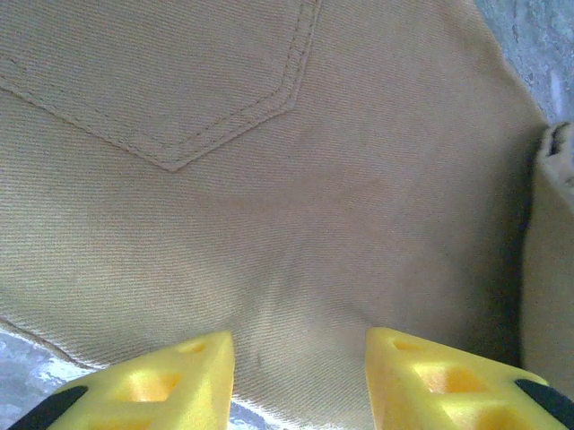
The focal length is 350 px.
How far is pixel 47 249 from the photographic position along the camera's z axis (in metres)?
0.115

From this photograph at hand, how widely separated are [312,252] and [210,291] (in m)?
0.051

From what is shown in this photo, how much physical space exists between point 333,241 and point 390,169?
51 millimetres

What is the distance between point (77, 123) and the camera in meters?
0.116

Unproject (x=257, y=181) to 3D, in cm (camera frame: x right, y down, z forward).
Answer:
(-1.4, -1.5, 15.1)

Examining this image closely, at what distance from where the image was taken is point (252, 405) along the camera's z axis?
0.499 ft

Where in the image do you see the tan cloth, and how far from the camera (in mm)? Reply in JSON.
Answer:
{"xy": [296, 179], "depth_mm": 161}

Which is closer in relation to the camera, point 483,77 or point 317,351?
point 317,351

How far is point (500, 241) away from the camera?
0.746ft

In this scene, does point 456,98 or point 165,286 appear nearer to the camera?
point 165,286

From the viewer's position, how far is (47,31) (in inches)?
4.45

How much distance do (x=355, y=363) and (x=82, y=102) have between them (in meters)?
0.167

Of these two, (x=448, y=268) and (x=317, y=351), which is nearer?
(x=317, y=351)

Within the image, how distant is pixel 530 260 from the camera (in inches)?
7.31

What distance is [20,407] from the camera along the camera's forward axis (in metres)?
0.133

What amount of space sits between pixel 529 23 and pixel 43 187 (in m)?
0.298

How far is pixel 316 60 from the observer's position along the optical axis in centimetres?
16.1

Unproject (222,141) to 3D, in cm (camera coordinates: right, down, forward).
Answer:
(-2.7, -3.0, 14.1)
